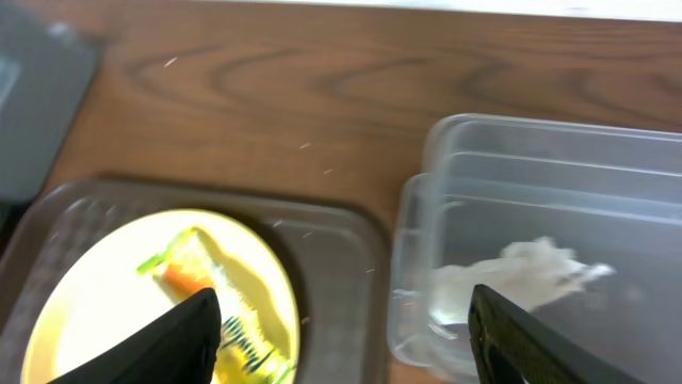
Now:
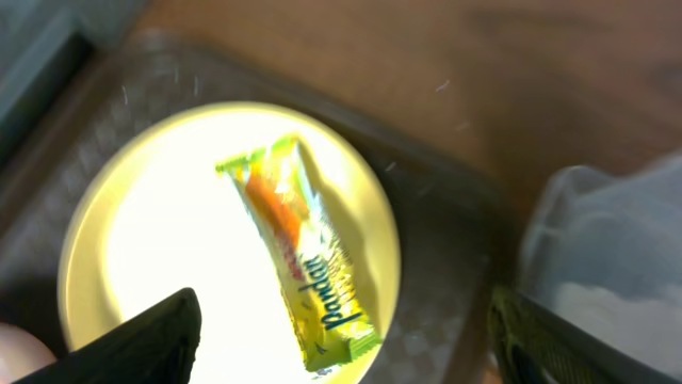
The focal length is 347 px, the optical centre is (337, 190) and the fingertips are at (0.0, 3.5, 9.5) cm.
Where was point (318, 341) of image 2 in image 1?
out of view
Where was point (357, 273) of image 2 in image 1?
[264, 317]
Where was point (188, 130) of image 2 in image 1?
[108, 246]
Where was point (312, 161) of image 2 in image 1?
[213, 241]
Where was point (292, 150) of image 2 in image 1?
[192, 238]
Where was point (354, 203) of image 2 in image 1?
[253, 263]
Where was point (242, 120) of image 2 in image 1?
[150, 225]
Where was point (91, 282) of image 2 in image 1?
out of view
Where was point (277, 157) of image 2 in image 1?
[182, 247]
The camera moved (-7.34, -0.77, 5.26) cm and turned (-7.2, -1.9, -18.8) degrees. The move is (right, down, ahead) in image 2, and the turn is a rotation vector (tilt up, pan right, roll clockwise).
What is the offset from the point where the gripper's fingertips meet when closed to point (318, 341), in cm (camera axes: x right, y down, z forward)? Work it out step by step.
Match in image 1: out of view, so can't triangulate
Estimated depth ≈ 17.6 cm
Right of the camera = (x - centre x) * depth / focal length = (318 - 337) * 17.6 / 347 = -1.0 cm
Down from the camera = (y - centre y) * depth / focal length = (341 - 190) * 17.6 / 347 = 7.7 cm
From the fingertips = (right, down, depth) - fingertips = (-1.0, 7.7, 17.6) - (0.0, 3.5, 9.5) = (-1.0, 4.2, 8.1) cm
Would closing now pinch that exact spot? no
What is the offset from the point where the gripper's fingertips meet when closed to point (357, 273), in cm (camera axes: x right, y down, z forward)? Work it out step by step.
Match in image 1: (264, 317)
Lens distortion: small
With the camera's turn undone = (264, 317) rotated by (7.2, 1.9, 18.8) degrees = (249, 243)
Parallax in x = 249 - 357 = -108 px
Pixels from centre = 249 - 337 = -88 px
Depth = (focal length * move right - pixels from centre * move ahead) / parallax = (347 * (-7.34) - (-88) * 5.26) / (-108) = (-2546.98 - (-462.88)) / (-108) = -2084.1 / (-108) = 19.3 cm
Right of the camera = (x - centre x) * depth / focal length = (357 - 337) * 19.3 / 347 = 1.1 cm
Down from the camera = (y - centre y) * depth / focal length = (273 - 190) * 19.3 / 347 = 4.6 cm
From the fingertips = (right, down, depth) - fingertips = (1.1, 4.6, 19.3) - (0.0, 3.5, 9.5) = (1.1, 1.1, 9.8) cm
Would closing now pinch that exact spot? no
